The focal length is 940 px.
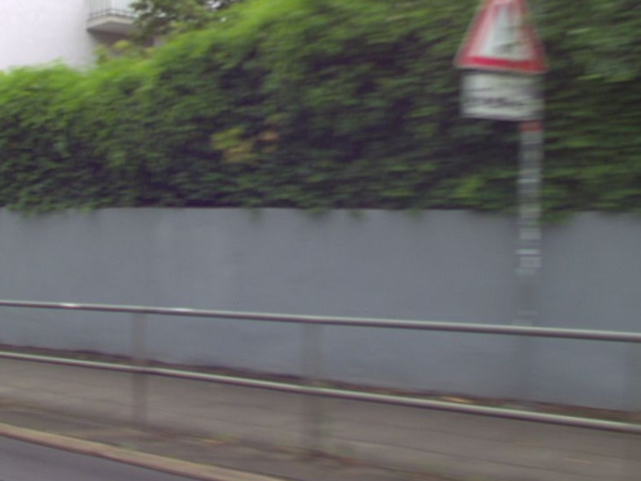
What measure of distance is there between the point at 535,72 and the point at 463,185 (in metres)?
1.13

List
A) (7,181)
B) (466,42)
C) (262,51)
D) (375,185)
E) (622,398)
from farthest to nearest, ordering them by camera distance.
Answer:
(7,181) → (262,51) → (375,185) → (466,42) → (622,398)

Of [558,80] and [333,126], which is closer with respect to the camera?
[558,80]

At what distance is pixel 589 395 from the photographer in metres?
7.43

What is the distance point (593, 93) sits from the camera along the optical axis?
740 centimetres

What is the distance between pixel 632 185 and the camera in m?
7.21

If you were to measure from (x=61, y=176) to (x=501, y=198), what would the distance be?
18.6 ft

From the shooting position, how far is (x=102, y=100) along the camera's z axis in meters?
10.5

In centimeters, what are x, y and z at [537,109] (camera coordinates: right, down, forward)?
(162, -98, 740)

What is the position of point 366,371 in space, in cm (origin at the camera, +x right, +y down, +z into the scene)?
(39, 114, 856)

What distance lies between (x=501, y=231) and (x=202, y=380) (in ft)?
11.7

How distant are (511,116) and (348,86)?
185cm

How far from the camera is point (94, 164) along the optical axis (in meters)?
10.7

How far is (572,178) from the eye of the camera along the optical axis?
7.44m

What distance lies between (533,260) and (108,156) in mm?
5140

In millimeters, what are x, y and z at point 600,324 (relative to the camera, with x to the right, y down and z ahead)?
(2074, 609, 7367)

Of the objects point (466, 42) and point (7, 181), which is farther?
point (7, 181)

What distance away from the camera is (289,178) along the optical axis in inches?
356

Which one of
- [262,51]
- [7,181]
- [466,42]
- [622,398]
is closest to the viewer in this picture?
[622,398]

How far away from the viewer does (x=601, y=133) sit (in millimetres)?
7369

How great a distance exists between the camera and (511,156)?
7.71 m

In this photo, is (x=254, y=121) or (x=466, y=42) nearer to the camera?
(x=466, y=42)

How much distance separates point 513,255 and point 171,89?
3.99 meters
